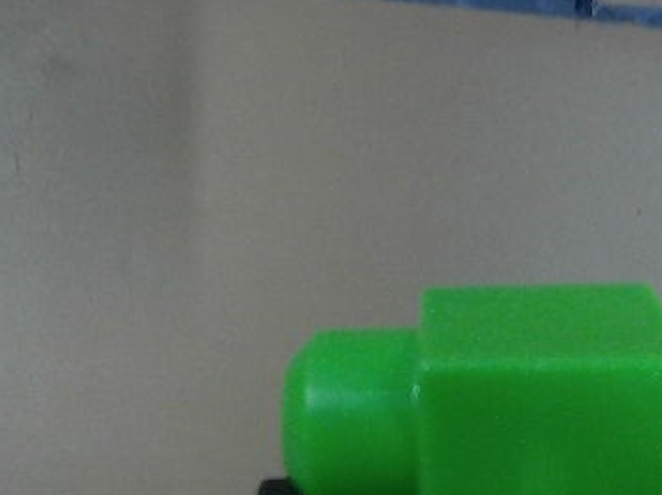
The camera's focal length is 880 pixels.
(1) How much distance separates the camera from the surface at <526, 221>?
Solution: 10.4 inches
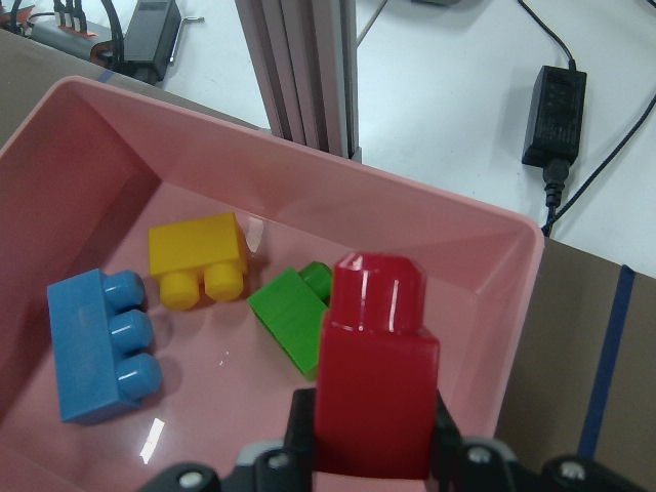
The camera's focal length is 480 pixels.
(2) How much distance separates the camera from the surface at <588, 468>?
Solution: 4.1 inches
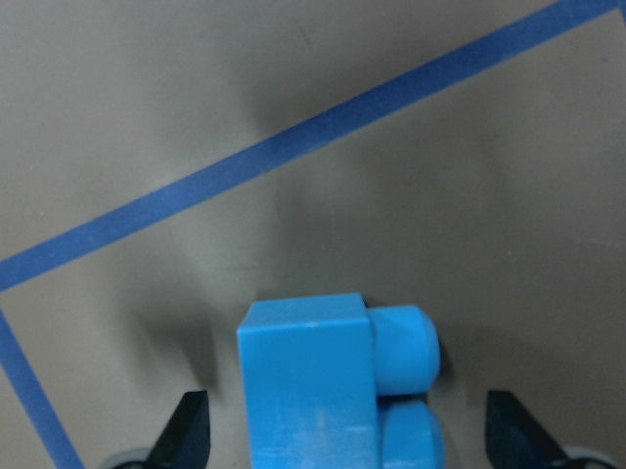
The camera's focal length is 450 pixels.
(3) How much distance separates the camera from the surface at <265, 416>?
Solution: 4.9 inches
